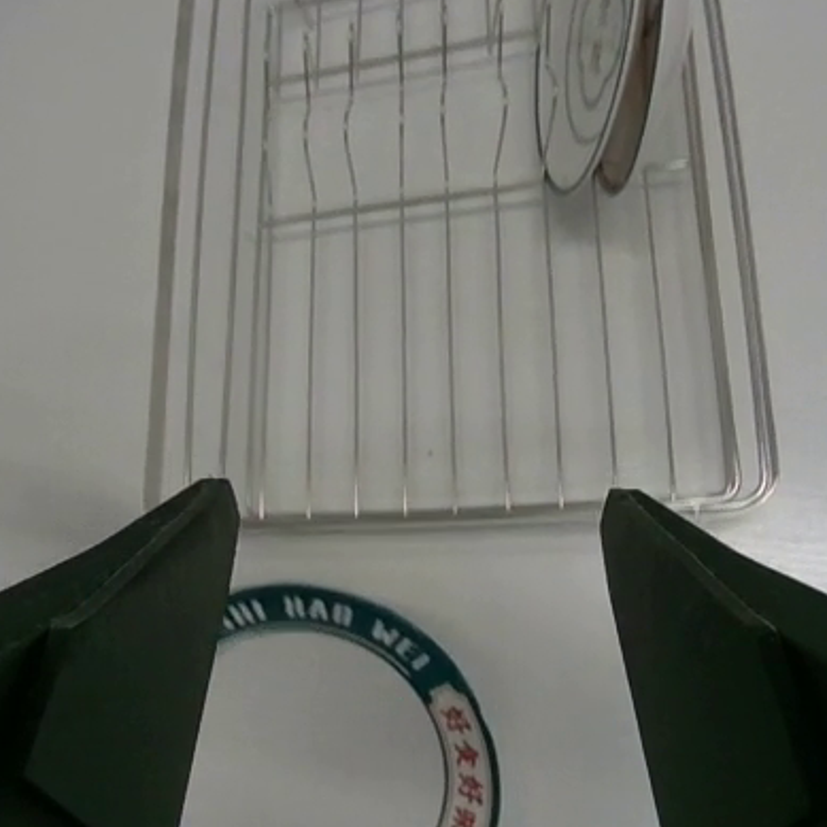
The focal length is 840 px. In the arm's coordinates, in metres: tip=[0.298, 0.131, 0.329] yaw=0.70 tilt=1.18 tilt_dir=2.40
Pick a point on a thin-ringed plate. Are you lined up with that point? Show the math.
Thin-ringed plate: at (589, 35)
Where the gripper would land, going straight down: (605, 596)
Gap right in the picture ≈ 0.024 m
Gap up in the picture ≈ 0.270 m
Picture right, in the arm's axes = (cos(yaw), sin(yaw)) = (cos(0.70), sin(0.70)) = (0.765, 0.644)
Picture up, in the arm's axes = (-sin(yaw), cos(yaw)) = (-0.644, 0.765)
Move = gap right × picture right + gap up × picture up = 0.024 × (0.765, 0.644) + 0.270 × (-0.644, 0.765) = (-0.156, 0.222) m
New position = tip + move = (0.298, 0.131) + (-0.156, 0.222) = (0.142, 0.353) m
Distance to move = √((-0.156)² + 0.222²) = 0.271 m
Lined up (within 0.02 m)? 0.271 ≥ 0.02, so no
